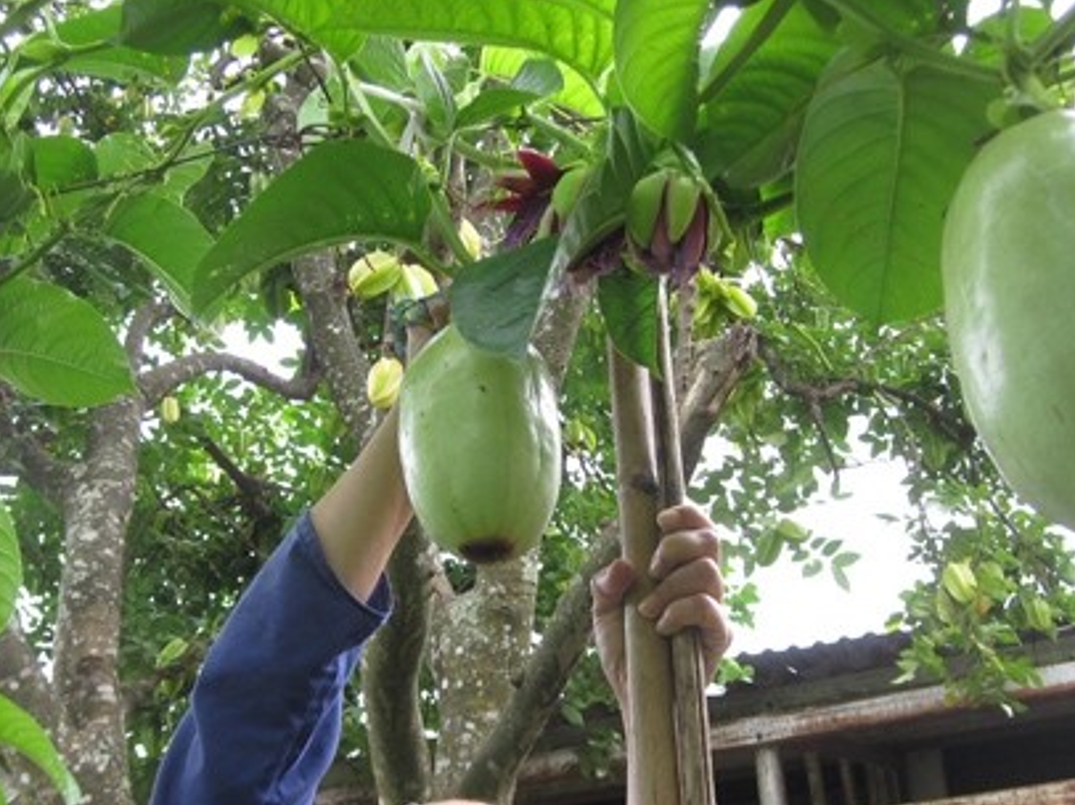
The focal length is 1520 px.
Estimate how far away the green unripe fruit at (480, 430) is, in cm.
62.2
